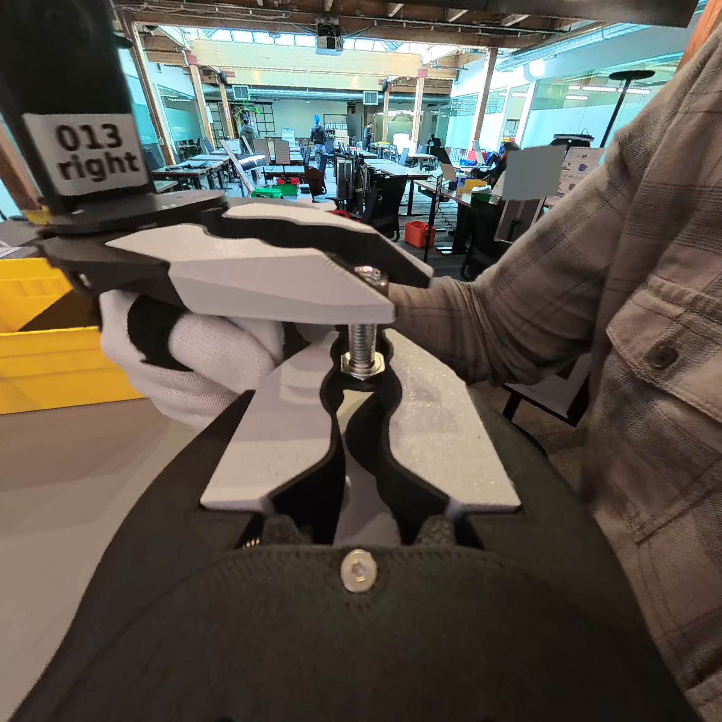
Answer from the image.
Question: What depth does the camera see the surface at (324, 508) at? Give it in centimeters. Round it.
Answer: Roughly 24 cm.

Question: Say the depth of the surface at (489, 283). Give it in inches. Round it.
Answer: Looks like 11 in.

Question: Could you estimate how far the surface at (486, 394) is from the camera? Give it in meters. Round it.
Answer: 1.37 m, roughly.

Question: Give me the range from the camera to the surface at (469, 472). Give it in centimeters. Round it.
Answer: It's about 7 cm away.

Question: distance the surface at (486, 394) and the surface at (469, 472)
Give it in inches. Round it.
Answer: Somewhere around 56 in.

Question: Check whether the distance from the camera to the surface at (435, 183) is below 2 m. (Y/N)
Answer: N.

